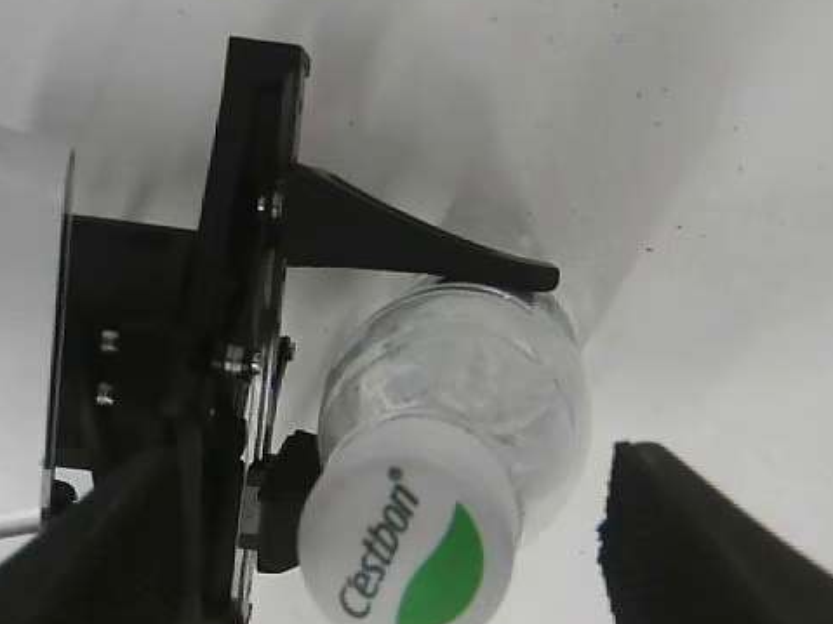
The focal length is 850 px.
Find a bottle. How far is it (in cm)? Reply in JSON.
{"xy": [453, 418], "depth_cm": 14.0}
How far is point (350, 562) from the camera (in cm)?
12.1
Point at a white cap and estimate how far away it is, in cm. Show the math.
Position in the image: (409, 525)
Edge pixels: (302, 513), (514, 555)
Span in pixels = √((514 − 302)² + (555 − 513)²) = 216 px
Real span ≈ 3.0 cm
Depth = focal length × real span / span in pixels = 850 × 3.0 / 216 = 11.8 cm
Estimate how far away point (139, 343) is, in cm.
19.0
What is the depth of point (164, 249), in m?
0.20
